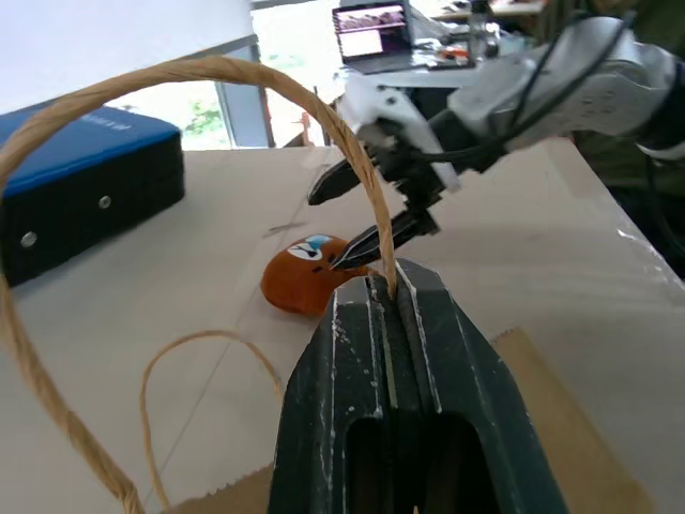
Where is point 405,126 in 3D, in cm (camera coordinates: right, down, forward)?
(4.0, -8.7, 27.6)

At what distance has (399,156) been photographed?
291 millimetres

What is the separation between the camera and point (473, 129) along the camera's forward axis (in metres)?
0.296

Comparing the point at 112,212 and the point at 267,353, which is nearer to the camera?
the point at 267,353

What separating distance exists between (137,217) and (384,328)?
0.533 metres

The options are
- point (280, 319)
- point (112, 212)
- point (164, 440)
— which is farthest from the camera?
point (112, 212)

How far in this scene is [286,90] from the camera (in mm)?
85

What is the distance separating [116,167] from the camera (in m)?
0.473

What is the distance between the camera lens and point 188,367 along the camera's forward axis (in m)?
0.332

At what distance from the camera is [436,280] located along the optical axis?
8.0 cm

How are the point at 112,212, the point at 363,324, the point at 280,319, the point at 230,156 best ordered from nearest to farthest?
the point at 363,324 < the point at 280,319 < the point at 112,212 < the point at 230,156

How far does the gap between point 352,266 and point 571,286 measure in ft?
0.650

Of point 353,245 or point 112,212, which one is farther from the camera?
point 112,212

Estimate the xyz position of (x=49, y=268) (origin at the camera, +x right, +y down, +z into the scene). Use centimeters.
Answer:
(-30.8, 0.9, 44.0)

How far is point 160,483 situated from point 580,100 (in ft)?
1.186

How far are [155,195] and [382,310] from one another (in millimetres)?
538

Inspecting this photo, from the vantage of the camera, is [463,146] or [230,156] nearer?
[463,146]

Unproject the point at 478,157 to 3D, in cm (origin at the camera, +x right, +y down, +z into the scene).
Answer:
(9.5, -7.2, 29.9)

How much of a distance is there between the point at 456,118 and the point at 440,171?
4.6 cm

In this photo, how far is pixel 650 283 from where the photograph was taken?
0.372m

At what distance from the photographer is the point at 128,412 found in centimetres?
29.9

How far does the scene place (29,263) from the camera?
0.418 metres
